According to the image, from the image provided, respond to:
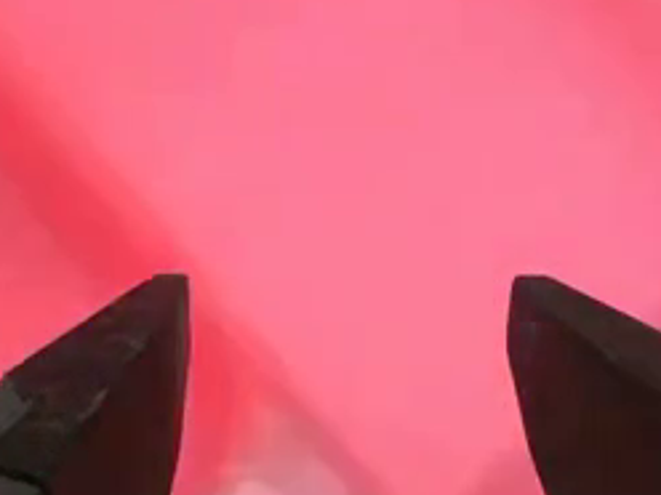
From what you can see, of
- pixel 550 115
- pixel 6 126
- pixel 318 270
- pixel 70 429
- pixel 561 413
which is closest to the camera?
pixel 70 429

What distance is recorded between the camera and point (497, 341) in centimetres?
22.5

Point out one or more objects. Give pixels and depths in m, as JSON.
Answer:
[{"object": "tray", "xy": [454, 83], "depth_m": 0.249}]

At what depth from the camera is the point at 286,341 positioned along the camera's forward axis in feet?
0.71

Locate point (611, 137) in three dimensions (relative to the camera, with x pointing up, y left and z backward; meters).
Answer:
(0.032, -0.078, -0.250)

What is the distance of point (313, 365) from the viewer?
8.48 inches

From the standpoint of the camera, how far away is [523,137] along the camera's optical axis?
246 millimetres

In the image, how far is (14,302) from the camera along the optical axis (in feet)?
0.69

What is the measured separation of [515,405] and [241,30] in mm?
126

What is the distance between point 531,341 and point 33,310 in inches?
5.80

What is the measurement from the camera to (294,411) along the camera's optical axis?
0.21 metres

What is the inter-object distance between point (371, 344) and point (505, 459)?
0.134ft

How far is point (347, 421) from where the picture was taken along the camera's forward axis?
212 millimetres

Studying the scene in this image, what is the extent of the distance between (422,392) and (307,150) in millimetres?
70

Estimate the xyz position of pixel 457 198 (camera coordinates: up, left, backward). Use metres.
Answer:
(0.014, -0.033, -0.237)

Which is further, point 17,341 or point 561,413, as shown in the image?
point 17,341

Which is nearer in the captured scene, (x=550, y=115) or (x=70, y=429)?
(x=70, y=429)

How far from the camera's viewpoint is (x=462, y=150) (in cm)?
24.2
